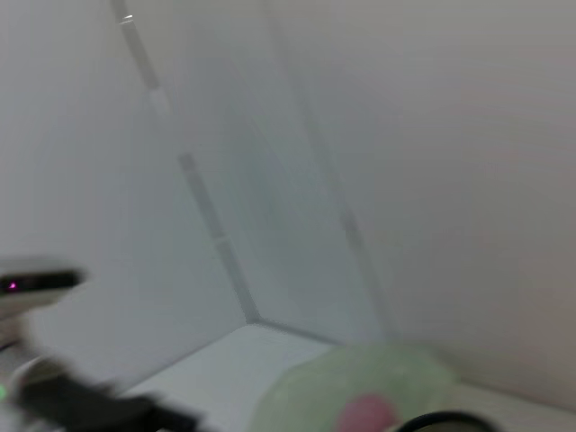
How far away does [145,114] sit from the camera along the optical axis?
3.086 ft

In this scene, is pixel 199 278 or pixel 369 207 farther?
pixel 199 278

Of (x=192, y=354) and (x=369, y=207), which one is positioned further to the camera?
(x=192, y=354)

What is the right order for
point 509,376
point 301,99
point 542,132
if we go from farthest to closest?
point 301,99, point 509,376, point 542,132

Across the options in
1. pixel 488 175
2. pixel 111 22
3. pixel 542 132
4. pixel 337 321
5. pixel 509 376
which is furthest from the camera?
pixel 111 22

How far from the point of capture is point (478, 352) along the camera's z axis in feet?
1.898

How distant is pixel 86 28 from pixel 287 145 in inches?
17.10

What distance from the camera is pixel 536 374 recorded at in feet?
1.734

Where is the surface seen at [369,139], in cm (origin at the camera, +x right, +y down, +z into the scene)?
(7.9, -8.2, 56.9)

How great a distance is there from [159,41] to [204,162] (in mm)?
199

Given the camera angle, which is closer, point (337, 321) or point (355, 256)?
point (355, 256)

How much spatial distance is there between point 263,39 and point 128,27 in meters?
0.368

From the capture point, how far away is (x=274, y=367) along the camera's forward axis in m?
0.823

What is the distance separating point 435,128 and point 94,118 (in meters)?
0.613

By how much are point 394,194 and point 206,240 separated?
50.7 centimetres

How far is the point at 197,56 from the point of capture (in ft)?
2.550

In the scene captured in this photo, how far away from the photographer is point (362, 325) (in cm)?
74.0

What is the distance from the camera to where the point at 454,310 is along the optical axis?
578 millimetres

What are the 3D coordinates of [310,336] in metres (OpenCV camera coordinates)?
(0.026, 0.192, 0.882)

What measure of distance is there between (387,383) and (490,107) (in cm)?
34.0

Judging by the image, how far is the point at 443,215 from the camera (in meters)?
0.533

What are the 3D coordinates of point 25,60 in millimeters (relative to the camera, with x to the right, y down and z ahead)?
(-412, -241, 845)

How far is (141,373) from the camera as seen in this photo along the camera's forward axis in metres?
0.950
